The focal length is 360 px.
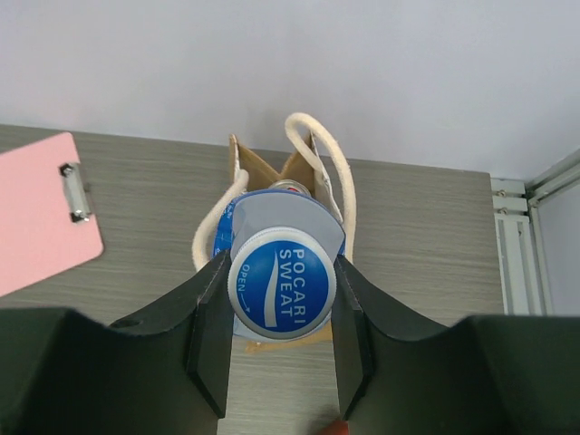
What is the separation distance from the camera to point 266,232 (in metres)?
0.10

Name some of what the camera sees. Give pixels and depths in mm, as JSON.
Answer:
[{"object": "beverage", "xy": [282, 282], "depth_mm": 100}]

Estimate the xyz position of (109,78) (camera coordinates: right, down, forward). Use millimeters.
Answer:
(-224, -171, 433)

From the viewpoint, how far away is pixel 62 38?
38.1 centimetres

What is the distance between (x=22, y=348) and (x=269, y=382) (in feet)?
1.47

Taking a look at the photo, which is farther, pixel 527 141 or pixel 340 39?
pixel 527 141

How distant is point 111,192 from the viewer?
515mm

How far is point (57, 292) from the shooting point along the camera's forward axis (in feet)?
1.52

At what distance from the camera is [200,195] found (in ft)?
1.70

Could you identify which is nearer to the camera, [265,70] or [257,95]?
[265,70]

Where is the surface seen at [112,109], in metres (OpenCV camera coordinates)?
(-0.249, -0.150, 0.491)

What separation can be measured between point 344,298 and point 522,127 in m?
0.47

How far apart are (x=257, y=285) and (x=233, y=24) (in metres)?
0.32

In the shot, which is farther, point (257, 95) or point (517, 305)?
point (517, 305)

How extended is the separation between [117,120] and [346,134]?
0.33 m

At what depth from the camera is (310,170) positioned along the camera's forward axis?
15.67 inches

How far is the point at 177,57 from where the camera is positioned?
0.39m

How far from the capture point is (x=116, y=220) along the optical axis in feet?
1.64
